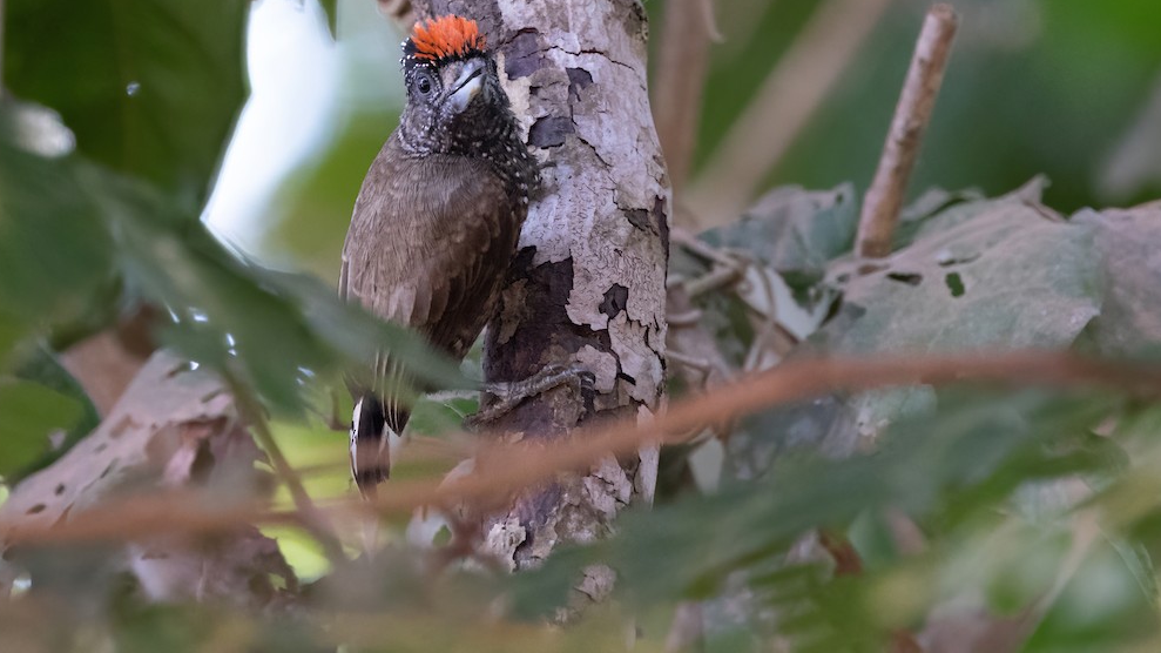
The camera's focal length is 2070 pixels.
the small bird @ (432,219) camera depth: 0.377 m
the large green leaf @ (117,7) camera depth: 0.461 m
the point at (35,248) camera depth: 0.220 m
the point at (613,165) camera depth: 0.324 m
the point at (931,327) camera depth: 0.361 m
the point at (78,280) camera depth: 0.220 m
